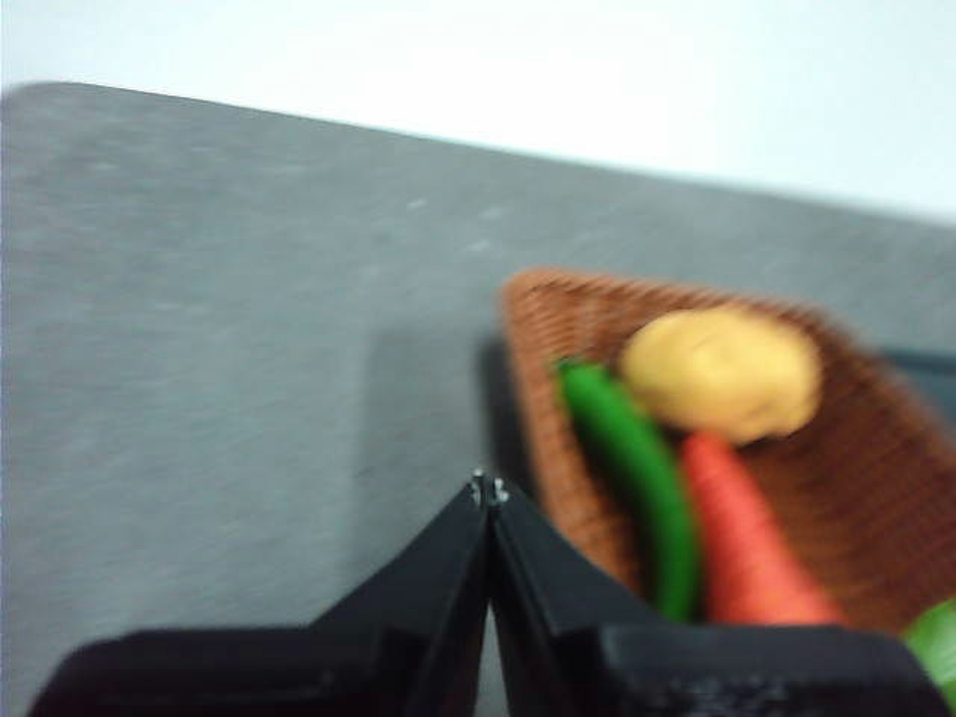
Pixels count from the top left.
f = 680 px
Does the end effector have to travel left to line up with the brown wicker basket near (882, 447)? nope
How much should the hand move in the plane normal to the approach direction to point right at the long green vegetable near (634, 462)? 5.9 centimeters right and 6.7 centimeters down
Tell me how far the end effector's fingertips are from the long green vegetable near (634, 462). around 16.8 centimeters
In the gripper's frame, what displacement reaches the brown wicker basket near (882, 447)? 17.9 centimeters right, 7.7 centimeters down and 17.4 centimeters forward
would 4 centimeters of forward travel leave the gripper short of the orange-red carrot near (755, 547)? yep
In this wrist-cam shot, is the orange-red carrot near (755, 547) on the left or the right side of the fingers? right
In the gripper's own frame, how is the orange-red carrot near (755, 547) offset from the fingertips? 9.6 centimeters right, 8.1 centimeters down and 10.5 centimeters forward
